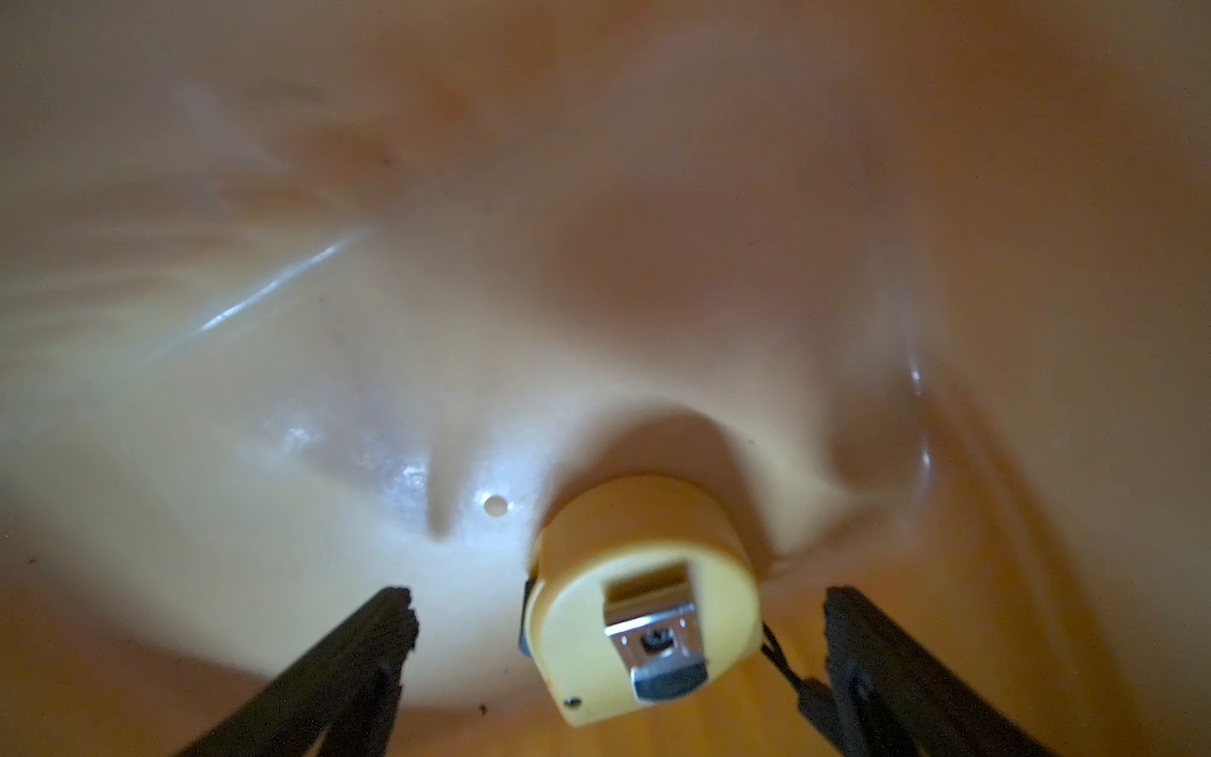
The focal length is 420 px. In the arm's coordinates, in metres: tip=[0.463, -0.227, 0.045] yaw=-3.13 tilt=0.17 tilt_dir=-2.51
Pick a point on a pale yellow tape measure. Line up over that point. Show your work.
Pale yellow tape measure: pixel (646, 604)
Spot straight below the gripper: (604, 583)
Offset right in the picture ≈ 0.010 m
Offset up in the picture ≈ -0.005 m
Picture right, in the arm's axes = (cos(yaw), sin(yaw)) = (cos(-3.13), sin(-3.13)) = (-1.000, -0.012)
Picture up, in the arm's axes = (-sin(yaw), cos(yaw)) = (0.012, -1.000)
Move = offset right · picture right + offset up · picture up = 0.010 · (-1.000, -0.012) + (-0.005) · (0.012, -1.000) = (-0.010, 0.005) m
Target = tip + move = (0.463, -0.227) + (-0.010, 0.005) = (0.453, -0.222) m
Distance to move = √((-0.010)² + 0.005²) = 0.011 m
Lined up to begin with (within 0.02 m)? 0.011 < 0.02, so yes
